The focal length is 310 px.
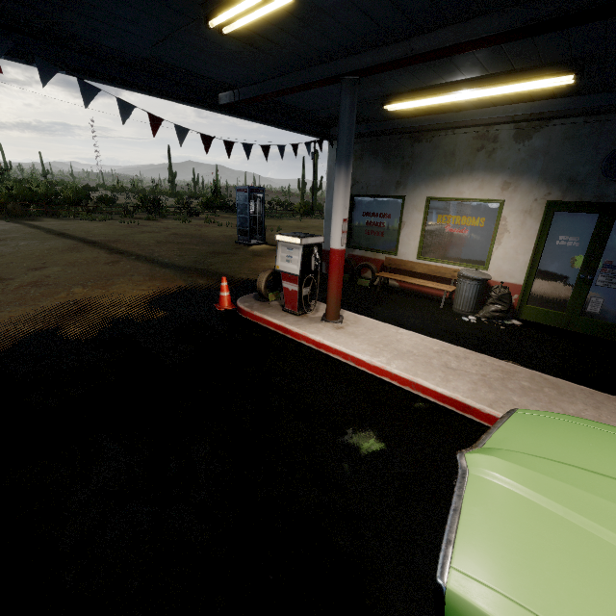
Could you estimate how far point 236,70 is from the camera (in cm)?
505

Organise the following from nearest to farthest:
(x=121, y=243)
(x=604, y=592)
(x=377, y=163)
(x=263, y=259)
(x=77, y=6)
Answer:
(x=604, y=592), (x=77, y=6), (x=377, y=163), (x=263, y=259), (x=121, y=243)

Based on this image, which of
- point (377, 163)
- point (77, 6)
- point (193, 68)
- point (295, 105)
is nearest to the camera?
point (77, 6)

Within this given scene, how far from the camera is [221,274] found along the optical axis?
31.4ft

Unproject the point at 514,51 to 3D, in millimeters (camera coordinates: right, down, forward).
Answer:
(2681, -3331, 4000)

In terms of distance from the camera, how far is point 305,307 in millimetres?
6199

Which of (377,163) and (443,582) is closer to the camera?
(443,582)

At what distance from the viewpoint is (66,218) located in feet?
69.9

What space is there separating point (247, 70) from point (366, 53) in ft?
6.64

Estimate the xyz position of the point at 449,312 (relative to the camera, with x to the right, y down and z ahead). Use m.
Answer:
(3.34, 0.10, 7.25)

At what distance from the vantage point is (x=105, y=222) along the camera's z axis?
1998cm

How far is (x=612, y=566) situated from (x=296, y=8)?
195 inches

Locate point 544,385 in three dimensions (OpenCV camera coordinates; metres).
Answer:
(3.13, 1.03, 4.09)

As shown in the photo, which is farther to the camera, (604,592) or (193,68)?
(193,68)

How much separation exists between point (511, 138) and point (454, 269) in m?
2.89

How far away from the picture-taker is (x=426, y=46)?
3.66m

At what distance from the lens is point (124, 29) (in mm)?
3891

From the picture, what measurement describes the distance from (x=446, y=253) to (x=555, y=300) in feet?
8.19

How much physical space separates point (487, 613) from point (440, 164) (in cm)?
810

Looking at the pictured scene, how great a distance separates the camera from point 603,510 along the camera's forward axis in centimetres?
158

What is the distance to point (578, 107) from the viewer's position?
217 inches

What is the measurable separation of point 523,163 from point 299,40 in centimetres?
514

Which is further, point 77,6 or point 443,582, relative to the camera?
point 77,6
